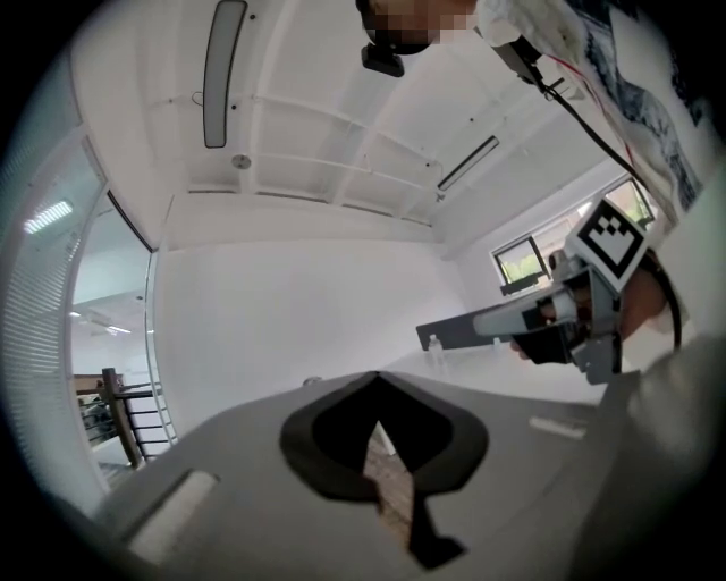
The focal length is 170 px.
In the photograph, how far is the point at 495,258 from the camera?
3044 mm

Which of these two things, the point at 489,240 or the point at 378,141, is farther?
the point at 489,240

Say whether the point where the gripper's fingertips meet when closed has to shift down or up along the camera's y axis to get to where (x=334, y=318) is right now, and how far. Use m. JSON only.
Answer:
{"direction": "down", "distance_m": 0.295}

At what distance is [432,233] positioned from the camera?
3880 mm

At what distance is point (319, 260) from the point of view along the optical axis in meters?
2.086

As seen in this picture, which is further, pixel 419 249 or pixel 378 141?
pixel 419 249

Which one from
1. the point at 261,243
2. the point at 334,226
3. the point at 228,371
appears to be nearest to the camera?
the point at 228,371

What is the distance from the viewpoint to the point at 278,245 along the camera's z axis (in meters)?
1.898

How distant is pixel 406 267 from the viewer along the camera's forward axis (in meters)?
2.788

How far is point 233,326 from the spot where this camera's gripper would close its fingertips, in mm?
1857

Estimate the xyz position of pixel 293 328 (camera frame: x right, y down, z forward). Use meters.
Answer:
(-0.776, 0.422, 1.660)

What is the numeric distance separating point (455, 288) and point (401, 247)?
144.9 cm

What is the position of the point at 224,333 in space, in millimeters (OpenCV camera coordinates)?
(-1377, 433, 1321)

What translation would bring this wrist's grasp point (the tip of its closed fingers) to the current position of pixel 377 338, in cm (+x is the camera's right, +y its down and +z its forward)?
(10.3, 57.8, 195.3)

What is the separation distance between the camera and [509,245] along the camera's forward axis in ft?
9.049

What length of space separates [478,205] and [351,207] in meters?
2.505

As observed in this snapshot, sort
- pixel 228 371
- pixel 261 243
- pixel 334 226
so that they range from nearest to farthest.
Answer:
pixel 228 371, pixel 261 243, pixel 334 226

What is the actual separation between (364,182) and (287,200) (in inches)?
50.07

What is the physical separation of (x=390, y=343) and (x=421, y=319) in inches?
27.08

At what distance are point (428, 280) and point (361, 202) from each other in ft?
6.187

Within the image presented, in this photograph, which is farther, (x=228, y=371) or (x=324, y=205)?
(x=324, y=205)

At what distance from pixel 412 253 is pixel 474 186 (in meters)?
1.985

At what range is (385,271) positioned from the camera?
2.523m

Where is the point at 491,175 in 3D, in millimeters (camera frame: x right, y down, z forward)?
(2365, -2162, 2495)

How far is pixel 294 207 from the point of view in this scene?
2.305 m

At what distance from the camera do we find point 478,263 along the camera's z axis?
10.693ft

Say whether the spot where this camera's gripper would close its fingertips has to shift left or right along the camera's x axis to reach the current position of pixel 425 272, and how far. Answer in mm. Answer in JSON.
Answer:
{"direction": "right", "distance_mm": 1031}
